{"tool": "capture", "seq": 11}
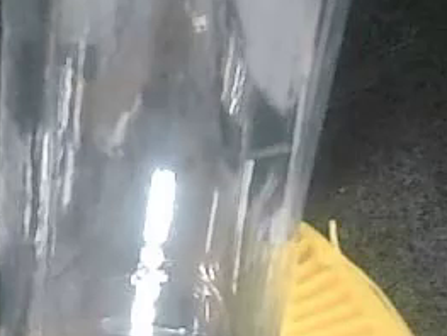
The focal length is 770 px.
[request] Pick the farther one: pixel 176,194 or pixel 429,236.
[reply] pixel 429,236
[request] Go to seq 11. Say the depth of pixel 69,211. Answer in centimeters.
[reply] 9.8
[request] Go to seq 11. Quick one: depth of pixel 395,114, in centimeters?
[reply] 13.7
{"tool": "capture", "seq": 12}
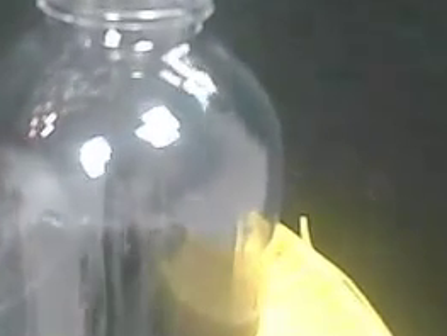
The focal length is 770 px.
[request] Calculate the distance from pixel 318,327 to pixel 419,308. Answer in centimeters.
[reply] 10.9
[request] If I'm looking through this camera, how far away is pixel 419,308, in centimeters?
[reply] 21.0
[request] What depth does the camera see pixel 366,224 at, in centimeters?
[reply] 20.6
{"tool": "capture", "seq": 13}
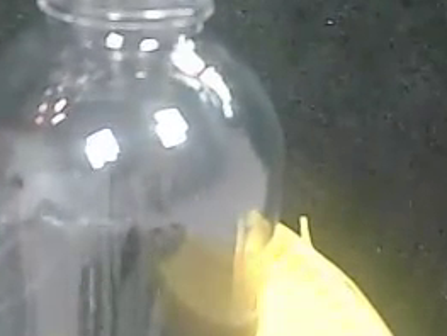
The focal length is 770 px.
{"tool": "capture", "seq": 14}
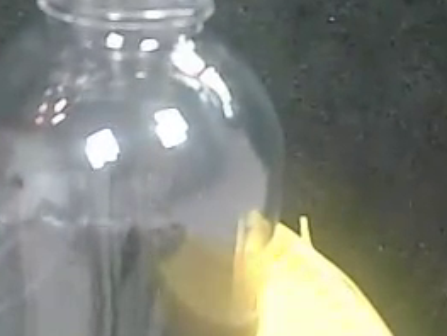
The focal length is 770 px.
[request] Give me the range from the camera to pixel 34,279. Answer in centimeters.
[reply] 9.7
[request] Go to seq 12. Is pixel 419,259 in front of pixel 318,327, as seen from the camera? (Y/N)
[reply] N
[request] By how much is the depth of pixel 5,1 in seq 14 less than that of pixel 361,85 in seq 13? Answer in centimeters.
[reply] 3.5
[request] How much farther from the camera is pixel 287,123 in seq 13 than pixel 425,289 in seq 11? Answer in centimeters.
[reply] 4.5
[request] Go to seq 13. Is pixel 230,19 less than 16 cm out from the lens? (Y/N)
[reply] N
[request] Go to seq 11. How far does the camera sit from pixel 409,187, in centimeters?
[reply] 14.4
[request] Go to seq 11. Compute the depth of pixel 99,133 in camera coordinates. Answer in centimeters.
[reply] 9.4
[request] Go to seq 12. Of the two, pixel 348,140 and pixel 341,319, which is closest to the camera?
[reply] pixel 341,319
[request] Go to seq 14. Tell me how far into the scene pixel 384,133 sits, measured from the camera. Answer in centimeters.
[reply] 20.9
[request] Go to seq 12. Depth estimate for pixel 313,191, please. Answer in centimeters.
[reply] 20.2
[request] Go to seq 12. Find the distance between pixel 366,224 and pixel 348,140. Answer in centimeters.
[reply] 2.2
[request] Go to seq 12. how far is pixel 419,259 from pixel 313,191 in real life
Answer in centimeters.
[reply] 3.4
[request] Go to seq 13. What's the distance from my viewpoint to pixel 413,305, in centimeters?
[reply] 20.7
